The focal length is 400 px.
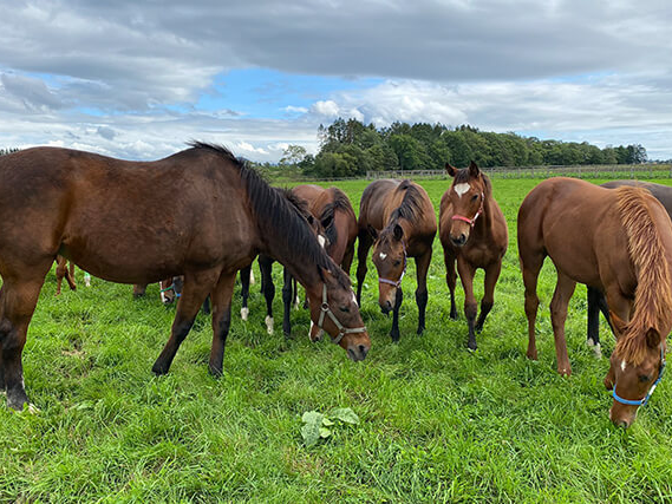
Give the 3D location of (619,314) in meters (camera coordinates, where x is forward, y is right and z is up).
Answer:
(3.80, 2.66, -0.59)

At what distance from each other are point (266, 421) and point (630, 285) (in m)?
3.49

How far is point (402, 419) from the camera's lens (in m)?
3.64

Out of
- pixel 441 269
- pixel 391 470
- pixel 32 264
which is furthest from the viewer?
pixel 441 269

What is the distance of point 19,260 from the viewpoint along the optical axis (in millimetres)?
3638

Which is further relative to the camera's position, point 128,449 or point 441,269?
point 441,269

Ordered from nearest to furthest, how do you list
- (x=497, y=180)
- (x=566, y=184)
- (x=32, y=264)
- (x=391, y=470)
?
(x=391, y=470) → (x=32, y=264) → (x=566, y=184) → (x=497, y=180)

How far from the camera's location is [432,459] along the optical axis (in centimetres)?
314

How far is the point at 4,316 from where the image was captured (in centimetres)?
379

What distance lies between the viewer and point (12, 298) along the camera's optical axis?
371cm

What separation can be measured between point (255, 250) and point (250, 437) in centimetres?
209

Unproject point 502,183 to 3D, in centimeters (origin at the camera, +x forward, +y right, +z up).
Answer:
(3555, 1463, 602)

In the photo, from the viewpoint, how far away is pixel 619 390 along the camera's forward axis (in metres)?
3.13

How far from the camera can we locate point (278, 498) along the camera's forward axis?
274 cm

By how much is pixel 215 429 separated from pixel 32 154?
121 inches

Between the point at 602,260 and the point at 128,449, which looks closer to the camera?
the point at 128,449

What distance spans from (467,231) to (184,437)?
3.83 meters

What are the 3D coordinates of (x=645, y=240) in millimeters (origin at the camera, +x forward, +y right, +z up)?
(3491, 2667, 102)

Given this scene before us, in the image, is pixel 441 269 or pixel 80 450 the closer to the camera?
pixel 80 450

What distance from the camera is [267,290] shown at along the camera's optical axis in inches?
244

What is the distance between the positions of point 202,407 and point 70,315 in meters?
3.90

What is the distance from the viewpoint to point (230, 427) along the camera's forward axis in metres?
3.47

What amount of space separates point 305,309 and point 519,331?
342cm
